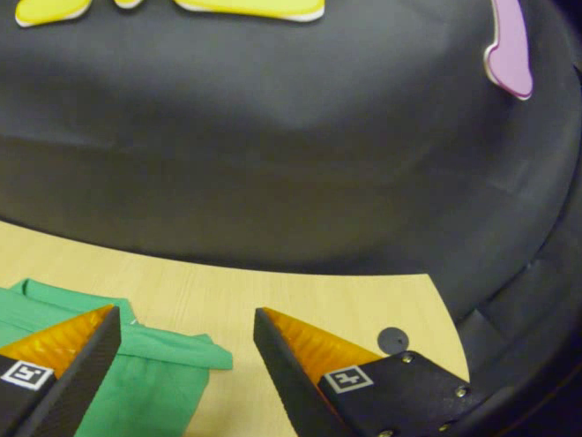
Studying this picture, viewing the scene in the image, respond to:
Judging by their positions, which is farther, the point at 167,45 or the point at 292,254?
the point at 292,254

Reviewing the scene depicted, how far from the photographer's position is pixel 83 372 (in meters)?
0.067

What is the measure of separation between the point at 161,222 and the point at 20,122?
242 mm

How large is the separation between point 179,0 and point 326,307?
43.8 cm

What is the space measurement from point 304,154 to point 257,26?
157 millimetres

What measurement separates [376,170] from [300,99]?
0.435 ft

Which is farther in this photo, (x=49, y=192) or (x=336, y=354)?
(x=49, y=192)

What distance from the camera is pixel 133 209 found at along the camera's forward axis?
0.310 m

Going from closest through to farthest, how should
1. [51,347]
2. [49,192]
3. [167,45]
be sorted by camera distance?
[51,347], [167,45], [49,192]

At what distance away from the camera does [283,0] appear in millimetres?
201

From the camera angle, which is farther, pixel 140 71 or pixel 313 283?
pixel 313 283

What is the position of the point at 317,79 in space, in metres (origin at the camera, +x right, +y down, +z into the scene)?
(0.036, -0.152, 0.252)

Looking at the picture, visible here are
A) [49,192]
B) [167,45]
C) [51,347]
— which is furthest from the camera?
[49,192]

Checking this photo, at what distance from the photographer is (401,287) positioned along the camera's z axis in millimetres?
437

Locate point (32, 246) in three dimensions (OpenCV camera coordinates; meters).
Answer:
(-0.352, 0.059, 0.271)

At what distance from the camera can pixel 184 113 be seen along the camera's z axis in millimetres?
248

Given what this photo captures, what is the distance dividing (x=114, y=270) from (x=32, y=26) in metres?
0.373

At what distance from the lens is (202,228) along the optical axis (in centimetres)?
34.4

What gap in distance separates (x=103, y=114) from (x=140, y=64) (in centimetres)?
7.5

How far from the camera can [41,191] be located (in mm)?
266

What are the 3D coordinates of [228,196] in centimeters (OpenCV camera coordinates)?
(-7.1, -2.9, 31.8)

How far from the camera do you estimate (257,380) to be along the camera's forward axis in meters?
0.247

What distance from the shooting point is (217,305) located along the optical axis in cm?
31.6
